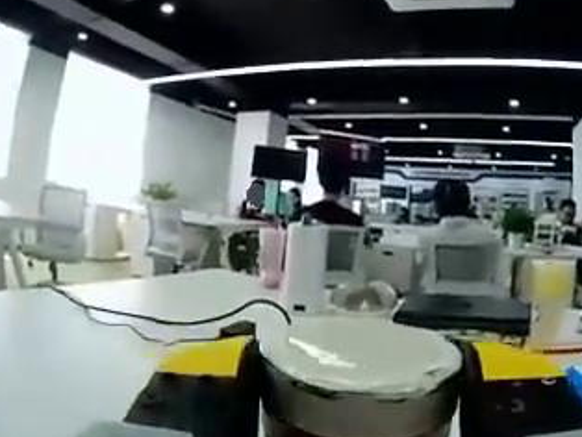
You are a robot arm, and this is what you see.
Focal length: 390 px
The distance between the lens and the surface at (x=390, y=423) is 3.3 inches.
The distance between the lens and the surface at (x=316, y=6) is 133.1 inches.
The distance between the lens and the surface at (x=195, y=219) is 149.4 inches.
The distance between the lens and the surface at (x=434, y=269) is 84.1 inches.
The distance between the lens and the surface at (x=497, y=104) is 187.7 inches.
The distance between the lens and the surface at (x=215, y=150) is 249.8 inches.
